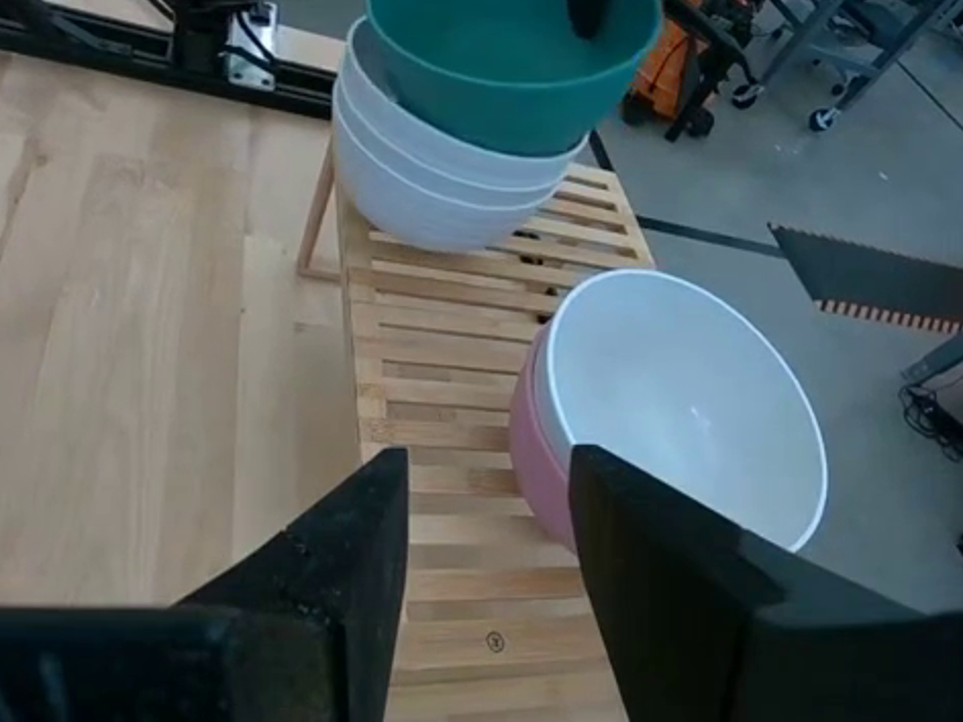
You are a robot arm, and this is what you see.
Question: The pink bowl at pixel (539, 474): how far above or below the gripper axis, as the wrist camera sees it in m? Digits only. Positive means down.
Answer: 0.094

Question: State the up/down offset of the teal bowl at pixel (504, 35) from the gripper's pointing line in the gripper's frame. (Unit: m) Digits only. Use signs: + is down.
Answer: -0.100

Question: What's the sideways correction so the jaws line up with the white bowl at pixel (668, 386) in m? Digits only. Count left as positive.
Answer: -0.120

Question: How far across, left or right, is the teal bowl at pixel (504, 35) from the jaws in m? Digits only. Positive means left.
Answer: -0.038

Question: Is the pink bowl at pixel (539, 474) on the left or right of the gripper as seen in the photo?
Answer: right

Question: Still short of the pink bowl at pixel (539, 474) after the jaws advance 0.2 meters straight ahead? True or false?
Answer: false

